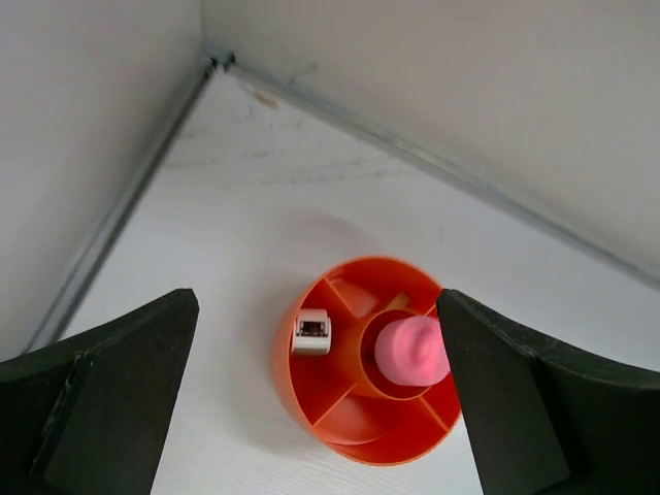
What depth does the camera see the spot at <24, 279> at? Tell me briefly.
298 mm from the camera.
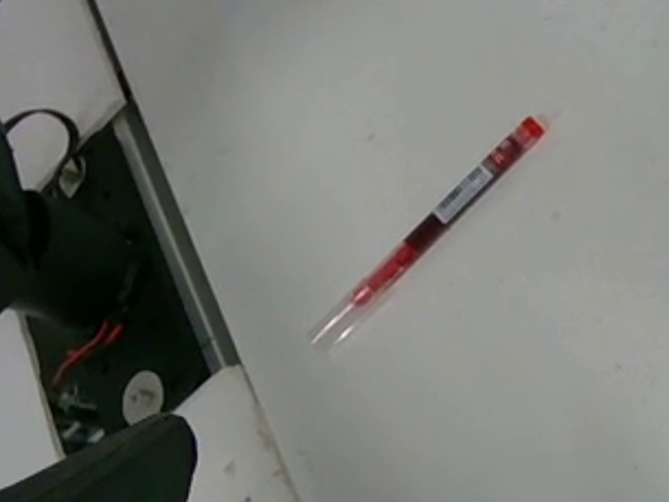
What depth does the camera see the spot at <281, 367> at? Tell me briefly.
415 mm from the camera.
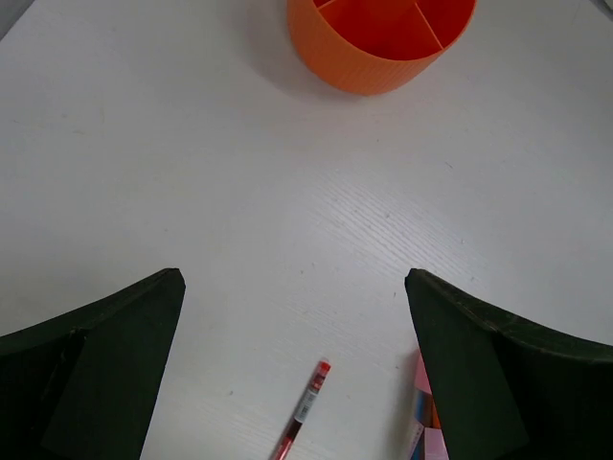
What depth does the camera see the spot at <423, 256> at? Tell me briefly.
384 mm from the camera.
